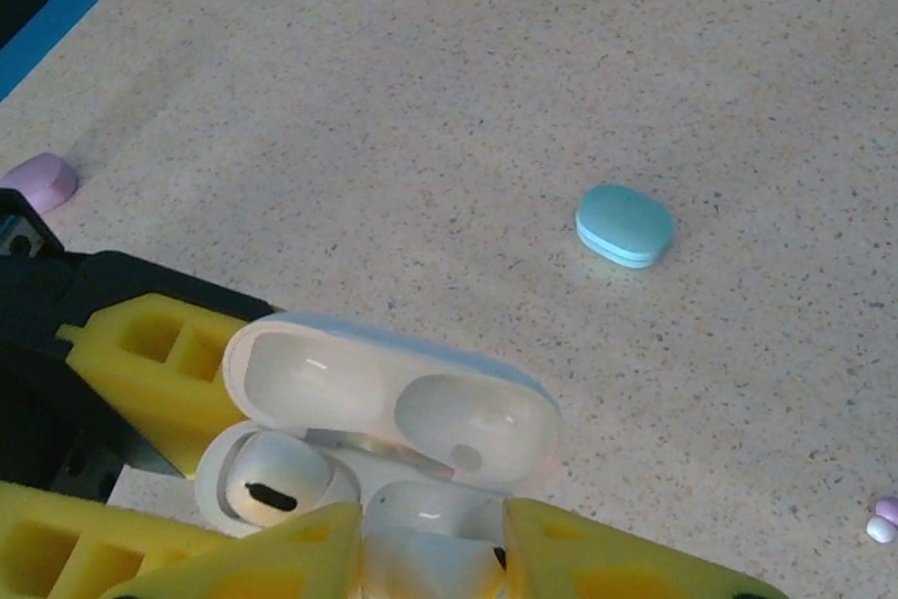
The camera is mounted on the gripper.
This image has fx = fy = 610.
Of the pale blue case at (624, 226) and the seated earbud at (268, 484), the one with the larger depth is the pale blue case.
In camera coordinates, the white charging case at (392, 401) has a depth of 10.2 cm.
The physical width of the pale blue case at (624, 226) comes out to 5.9 cm.
